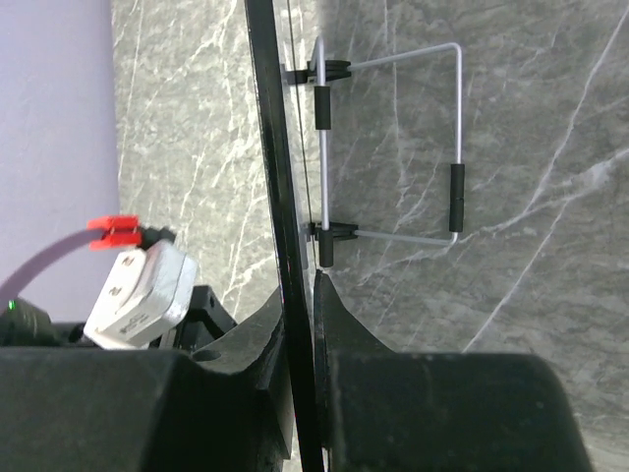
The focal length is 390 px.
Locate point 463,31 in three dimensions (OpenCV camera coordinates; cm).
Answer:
(10.7, -15.2, 28.8)

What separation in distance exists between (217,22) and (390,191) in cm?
31.9

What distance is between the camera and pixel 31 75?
62.1 cm

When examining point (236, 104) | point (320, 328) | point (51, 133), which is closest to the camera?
point (320, 328)

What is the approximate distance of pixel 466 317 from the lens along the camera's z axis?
12.46 inches

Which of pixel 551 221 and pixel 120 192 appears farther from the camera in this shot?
pixel 120 192

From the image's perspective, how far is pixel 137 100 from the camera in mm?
634

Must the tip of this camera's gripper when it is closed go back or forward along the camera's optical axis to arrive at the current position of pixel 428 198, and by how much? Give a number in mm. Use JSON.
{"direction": "forward", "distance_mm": 175}

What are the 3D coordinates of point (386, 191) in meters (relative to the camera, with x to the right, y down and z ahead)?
(0.059, -0.039, 0.350)

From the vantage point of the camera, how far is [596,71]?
240mm

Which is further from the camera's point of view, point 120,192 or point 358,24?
point 120,192

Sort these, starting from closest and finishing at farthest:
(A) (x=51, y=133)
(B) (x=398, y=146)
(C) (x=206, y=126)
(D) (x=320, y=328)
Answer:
(D) (x=320, y=328) < (B) (x=398, y=146) < (C) (x=206, y=126) < (A) (x=51, y=133)

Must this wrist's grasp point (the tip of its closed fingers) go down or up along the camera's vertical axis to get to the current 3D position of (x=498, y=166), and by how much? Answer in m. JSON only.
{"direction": "up", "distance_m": 0.068}

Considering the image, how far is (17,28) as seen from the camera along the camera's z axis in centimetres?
59.7

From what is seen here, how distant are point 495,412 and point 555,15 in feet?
1.00

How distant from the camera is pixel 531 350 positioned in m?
0.29

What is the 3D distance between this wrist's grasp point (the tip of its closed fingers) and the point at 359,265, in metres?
0.24

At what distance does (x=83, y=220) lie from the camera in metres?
0.72

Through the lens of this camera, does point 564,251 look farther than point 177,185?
No

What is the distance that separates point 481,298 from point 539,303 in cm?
4.2

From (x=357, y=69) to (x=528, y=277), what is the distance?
0.753ft

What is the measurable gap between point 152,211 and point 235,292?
24.0 centimetres

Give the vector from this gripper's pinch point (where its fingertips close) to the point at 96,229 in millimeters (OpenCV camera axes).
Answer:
(-109, -21, 46)

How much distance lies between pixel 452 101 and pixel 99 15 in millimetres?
678

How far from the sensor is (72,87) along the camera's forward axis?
0.66m

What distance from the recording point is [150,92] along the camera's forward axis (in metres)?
0.60

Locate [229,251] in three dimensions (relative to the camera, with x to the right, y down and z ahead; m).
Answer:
(-0.124, 0.023, 0.519)
